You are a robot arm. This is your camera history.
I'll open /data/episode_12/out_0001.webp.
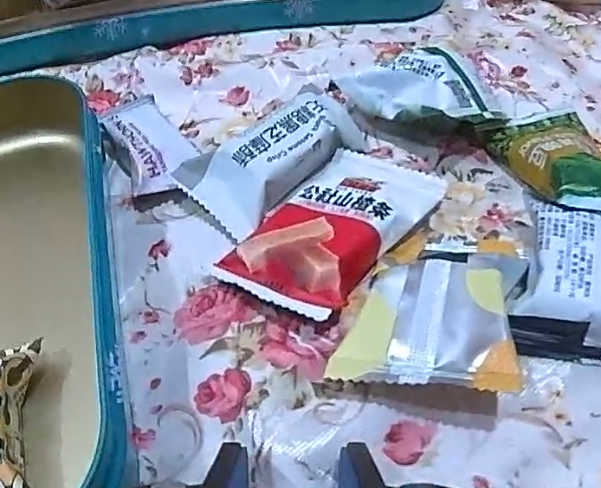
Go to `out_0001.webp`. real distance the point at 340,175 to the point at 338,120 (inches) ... 1
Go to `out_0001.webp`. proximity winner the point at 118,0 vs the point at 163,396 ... point at 163,396
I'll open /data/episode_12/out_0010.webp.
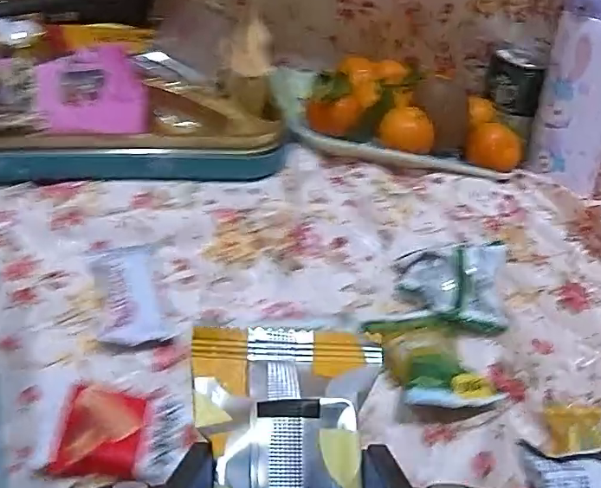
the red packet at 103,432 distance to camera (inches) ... 9
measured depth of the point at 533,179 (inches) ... 20
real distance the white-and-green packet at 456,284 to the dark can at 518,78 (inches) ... 10
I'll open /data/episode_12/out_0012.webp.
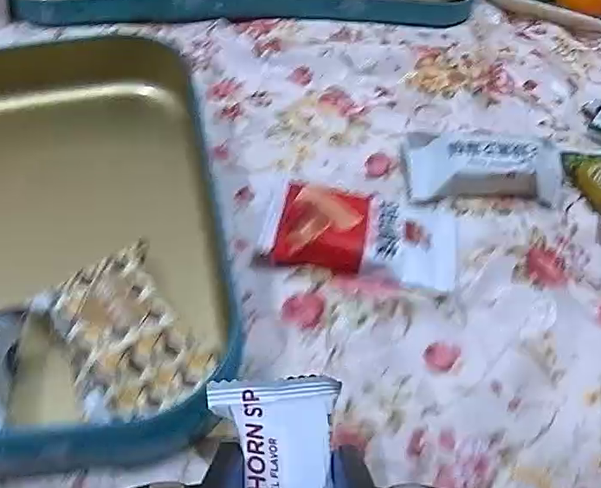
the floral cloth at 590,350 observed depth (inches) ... 10
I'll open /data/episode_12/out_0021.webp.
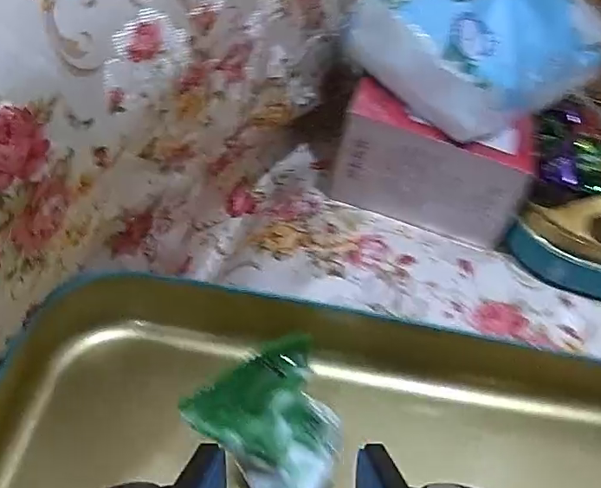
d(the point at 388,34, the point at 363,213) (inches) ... 4
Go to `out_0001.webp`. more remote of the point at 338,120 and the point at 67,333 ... point at 338,120
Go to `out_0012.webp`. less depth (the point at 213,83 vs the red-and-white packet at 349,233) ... red-and-white packet at 349,233
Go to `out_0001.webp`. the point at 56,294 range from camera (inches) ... 8
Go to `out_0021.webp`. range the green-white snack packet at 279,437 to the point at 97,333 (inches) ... 4
